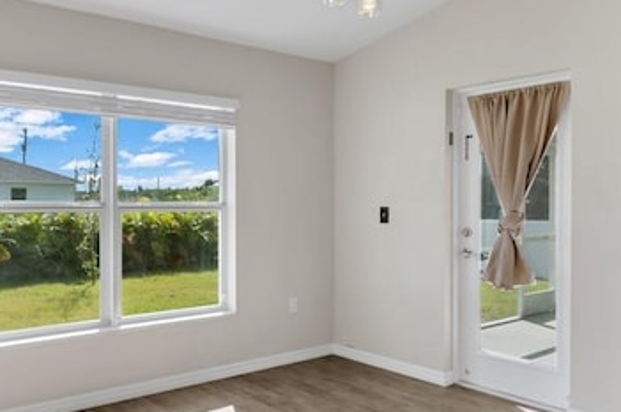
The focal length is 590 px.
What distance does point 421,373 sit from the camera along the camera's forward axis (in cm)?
439

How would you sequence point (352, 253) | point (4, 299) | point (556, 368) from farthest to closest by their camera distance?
point (352, 253) → point (556, 368) → point (4, 299)

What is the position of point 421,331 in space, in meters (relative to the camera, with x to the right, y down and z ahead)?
(0.78, 0.91, 4.41)

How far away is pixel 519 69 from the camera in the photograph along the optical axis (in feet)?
12.9

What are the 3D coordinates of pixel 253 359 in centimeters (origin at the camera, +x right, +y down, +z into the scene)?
(-44, 118, 444)

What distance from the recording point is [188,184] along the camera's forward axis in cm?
419

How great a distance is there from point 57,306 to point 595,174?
323cm

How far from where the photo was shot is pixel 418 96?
14.6ft

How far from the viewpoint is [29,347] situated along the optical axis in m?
3.22

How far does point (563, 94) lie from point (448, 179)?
88cm

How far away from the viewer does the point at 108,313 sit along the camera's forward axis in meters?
3.68

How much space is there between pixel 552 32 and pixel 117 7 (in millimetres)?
2584

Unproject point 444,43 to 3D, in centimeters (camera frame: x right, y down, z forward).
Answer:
(89, -111, 430)

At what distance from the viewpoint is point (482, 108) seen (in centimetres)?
423

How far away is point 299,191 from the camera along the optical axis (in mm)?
4779

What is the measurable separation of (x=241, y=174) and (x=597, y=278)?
232 cm

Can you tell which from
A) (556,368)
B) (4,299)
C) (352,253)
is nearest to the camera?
(4,299)

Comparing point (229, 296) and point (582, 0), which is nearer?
point (582, 0)

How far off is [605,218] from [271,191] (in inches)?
85.3

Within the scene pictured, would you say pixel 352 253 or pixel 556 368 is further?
pixel 352 253

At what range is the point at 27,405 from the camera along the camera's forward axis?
10.5 feet

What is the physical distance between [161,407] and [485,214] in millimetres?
2512

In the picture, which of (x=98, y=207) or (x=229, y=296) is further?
(x=229, y=296)
